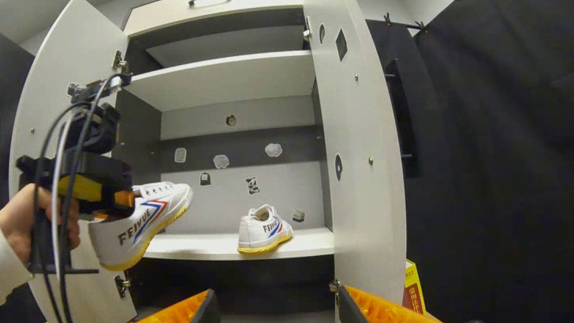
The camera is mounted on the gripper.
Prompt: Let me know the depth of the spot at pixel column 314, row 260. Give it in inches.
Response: 28.5 in.

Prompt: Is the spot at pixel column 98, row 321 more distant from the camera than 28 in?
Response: No.

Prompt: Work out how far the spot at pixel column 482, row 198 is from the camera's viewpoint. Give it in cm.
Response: 71.1 cm.

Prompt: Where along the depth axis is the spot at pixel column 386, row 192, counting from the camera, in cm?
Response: 20.1 cm.

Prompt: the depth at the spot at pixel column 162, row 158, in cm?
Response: 73.8 cm.

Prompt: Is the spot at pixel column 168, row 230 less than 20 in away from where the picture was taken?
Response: No.

